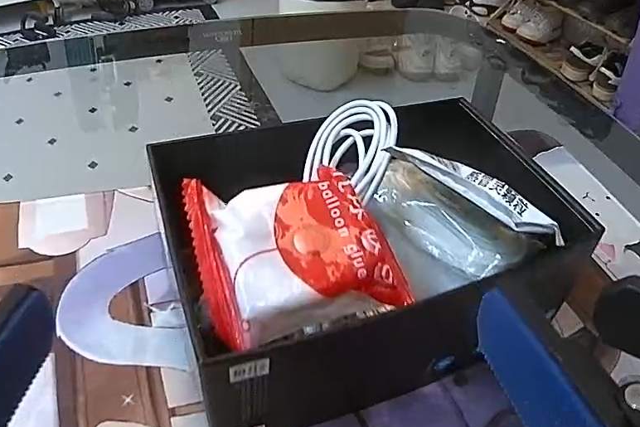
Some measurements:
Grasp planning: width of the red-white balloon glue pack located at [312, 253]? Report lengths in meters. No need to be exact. roughly 0.06 meters
